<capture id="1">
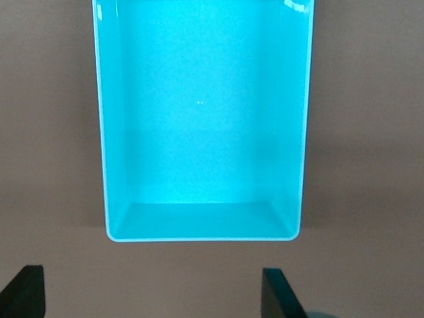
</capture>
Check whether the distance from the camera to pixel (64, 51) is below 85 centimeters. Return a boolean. True
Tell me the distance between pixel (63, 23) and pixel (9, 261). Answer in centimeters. It comes to 33.5 centimeters.
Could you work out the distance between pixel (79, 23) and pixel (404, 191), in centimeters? Somewhere around 47.1 centimeters.
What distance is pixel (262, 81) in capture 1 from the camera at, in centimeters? I'd estimate 47.2 centimeters.
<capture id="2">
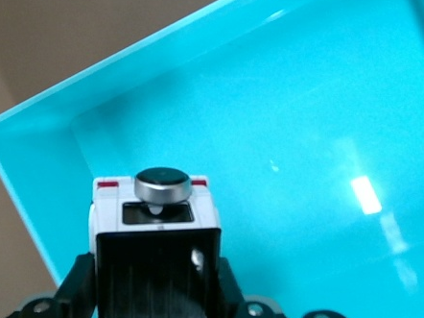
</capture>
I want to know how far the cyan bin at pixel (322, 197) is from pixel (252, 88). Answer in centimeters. 10.6 centimeters or so.
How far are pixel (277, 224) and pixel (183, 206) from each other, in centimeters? It's about 18.9 centimeters.
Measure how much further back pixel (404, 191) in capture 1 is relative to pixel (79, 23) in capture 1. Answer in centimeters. It's 9.6 centimeters farther away.
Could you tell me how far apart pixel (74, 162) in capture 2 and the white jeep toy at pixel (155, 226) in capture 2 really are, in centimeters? The distance is about 19.2 centimeters.
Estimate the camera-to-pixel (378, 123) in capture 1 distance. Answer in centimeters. I'd say 49.0 centimeters.
